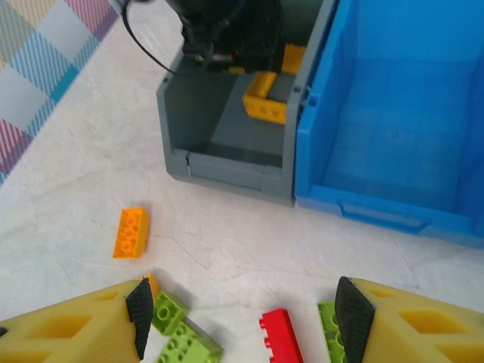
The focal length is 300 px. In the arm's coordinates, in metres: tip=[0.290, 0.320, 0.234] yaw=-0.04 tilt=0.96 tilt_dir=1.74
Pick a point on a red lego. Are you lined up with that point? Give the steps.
Red lego: at (281, 336)
Spot straight below the gripper: (308, 321)
Error right in the image ≈ -0.022 m
Error up in the image ≈ -0.013 m
Image right, in the arm's axes = (cos(yaw), sin(yaw)) = (cos(-0.04), sin(-0.04)) = (0.999, -0.040)
Image up, in the arm's axes = (-sin(yaw), cos(yaw)) = (0.040, 0.999)
Move = error right × image right + error up × image up = -0.022 × (0.999, -0.040) + (-0.013) × (0.040, 0.999) = (-0.022, -0.012) m
Goal = tip + move = (0.290, 0.320) + (-0.022, -0.012) = (0.268, 0.308) m
Distance to move = √((-0.022)² + (-0.012)²) = 0.025 m
Lined up (within 0.02 m)? 0.025 ≥ 0.02, so no
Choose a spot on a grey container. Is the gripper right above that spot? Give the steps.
Grey container: at (228, 170)
Spot straight below the gripper: (308, 321)
Error right in the image ≈ -0.062 m
Error up in the image ≈ 0.142 m
Image right, in the arm's axes = (cos(yaw), sin(yaw)) = (cos(-0.04), sin(-0.04)) = (0.999, -0.040)
Image up, in the arm's axes = (-sin(yaw), cos(yaw)) = (0.040, 0.999)
Move = error right × image right + error up × image up = -0.062 × (0.999, -0.040) + 0.142 × (0.040, 0.999) = (-0.056, 0.144) m
Goal = tip + move = (0.290, 0.320) + (-0.056, 0.144) = (0.234, 0.464) m
Distance to move = √((-0.056)² + 0.144²) = 0.155 m
Lined up (within 0.02 m)? 0.155 ≥ 0.02, so no
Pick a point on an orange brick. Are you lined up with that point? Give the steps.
Orange brick: at (130, 232)
Spot straight below the gripper: (308, 321)
Error right in the image ≈ -0.204 m
Error up in the image ≈ 0.102 m
Image right, in the arm's axes = (cos(yaw), sin(yaw)) = (cos(-0.04), sin(-0.04)) = (0.999, -0.040)
Image up, in the arm's axes = (-sin(yaw), cos(yaw)) = (0.040, 0.999)
Move = error right × image right + error up × image up = -0.204 × (0.999, -0.040) + 0.102 × (0.040, 0.999) = (-0.200, 0.110) m
Goal = tip + move = (0.290, 0.320) + (-0.200, 0.110) = (0.090, 0.430) m
Distance to move = √((-0.200)² + 0.110²) = 0.228 m
Lined up (within 0.02 m)? 0.228 ≥ 0.02, so no
